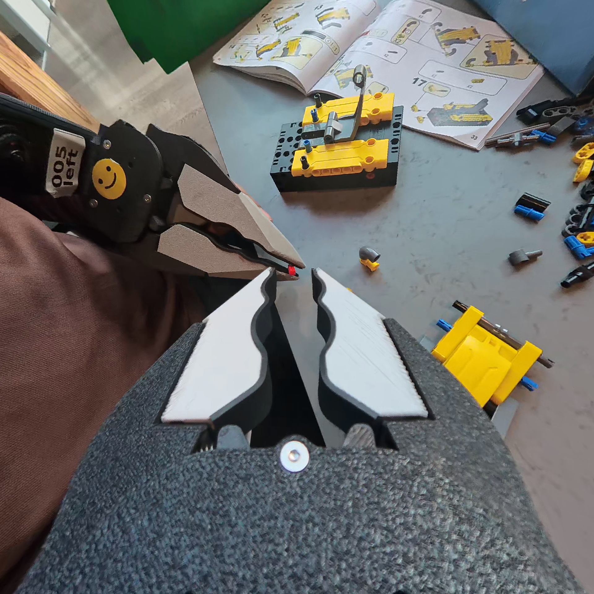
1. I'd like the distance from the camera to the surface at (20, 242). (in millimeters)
Depth: 196mm.
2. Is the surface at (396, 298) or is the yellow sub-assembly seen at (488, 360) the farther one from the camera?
I'd go with the surface at (396, 298).
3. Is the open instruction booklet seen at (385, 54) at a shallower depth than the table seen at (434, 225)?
no
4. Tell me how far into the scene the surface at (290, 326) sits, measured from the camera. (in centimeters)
Approximately 19.4cm.
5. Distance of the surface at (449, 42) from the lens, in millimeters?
Around 228mm.
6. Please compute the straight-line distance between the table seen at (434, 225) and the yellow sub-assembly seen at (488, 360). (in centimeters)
Looks like 10.2cm.
